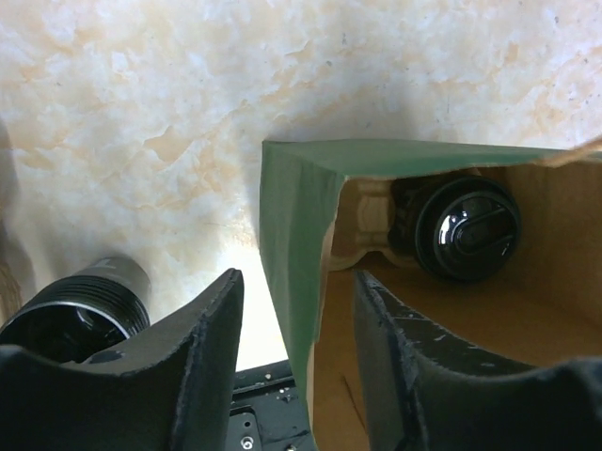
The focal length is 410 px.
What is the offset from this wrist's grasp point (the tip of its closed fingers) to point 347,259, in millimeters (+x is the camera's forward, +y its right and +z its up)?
(231, 45, -13)

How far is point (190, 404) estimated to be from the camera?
7.7cm

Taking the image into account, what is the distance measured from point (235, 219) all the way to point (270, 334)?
130 mm

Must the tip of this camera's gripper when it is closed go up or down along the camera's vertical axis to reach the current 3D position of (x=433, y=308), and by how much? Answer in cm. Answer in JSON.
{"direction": "down", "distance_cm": 4.2}

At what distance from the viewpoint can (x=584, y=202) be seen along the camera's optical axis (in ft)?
0.891

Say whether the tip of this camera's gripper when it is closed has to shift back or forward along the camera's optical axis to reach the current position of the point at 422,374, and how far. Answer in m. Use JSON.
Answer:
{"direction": "back", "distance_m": 0.082}

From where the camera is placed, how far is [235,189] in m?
0.389

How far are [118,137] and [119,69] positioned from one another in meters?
0.059

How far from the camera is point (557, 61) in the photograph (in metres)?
0.421

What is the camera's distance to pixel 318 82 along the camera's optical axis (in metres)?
0.381

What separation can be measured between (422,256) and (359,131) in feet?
0.476

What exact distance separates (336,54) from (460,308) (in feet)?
0.819

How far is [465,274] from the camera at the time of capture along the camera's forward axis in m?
0.318

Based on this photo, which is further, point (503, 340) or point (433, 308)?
point (433, 308)

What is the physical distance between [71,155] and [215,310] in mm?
323

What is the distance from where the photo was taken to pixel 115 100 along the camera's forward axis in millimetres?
352

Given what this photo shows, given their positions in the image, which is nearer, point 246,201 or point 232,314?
point 232,314

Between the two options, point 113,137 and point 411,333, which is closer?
point 411,333

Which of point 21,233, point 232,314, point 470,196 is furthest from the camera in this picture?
point 21,233

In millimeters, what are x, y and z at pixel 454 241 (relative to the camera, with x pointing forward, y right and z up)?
(307, 116, -12)

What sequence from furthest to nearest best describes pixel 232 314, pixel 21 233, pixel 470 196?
pixel 21 233 → pixel 470 196 → pixel 232 314

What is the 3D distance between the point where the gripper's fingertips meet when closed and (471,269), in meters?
0.216

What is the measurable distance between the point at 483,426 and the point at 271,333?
390 millimetres

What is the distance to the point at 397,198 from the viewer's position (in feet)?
1.219

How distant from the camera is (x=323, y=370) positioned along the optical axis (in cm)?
21.0

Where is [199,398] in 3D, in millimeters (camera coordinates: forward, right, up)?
(83, -21, -36)

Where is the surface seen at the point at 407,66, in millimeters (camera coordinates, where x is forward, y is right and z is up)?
(393, 103, 154)
